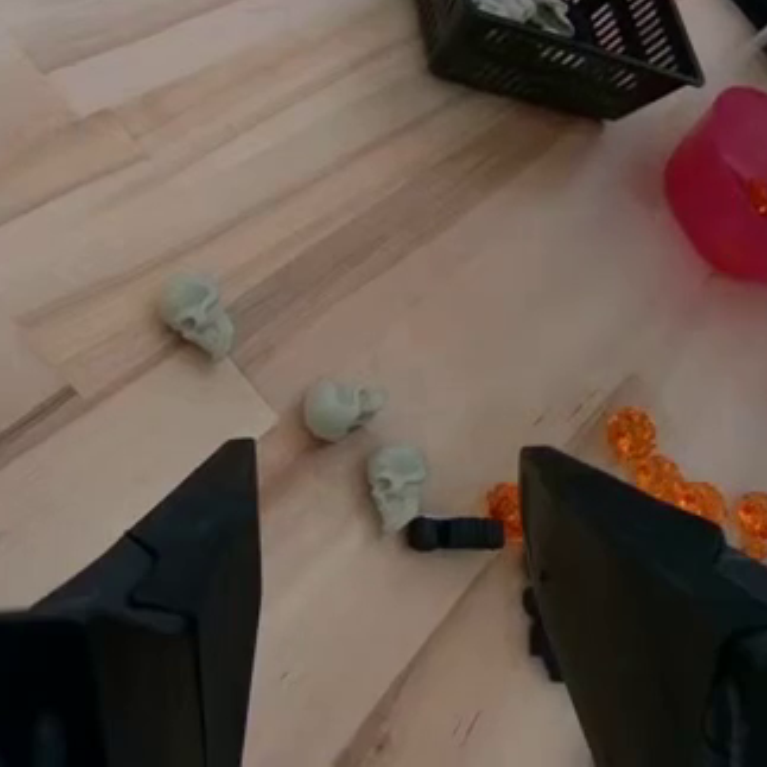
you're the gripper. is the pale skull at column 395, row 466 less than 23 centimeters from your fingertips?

yes

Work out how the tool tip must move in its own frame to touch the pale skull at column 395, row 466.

right 0.3 centimeters, down 7.9 centimeters and forward 14.9 centimeters

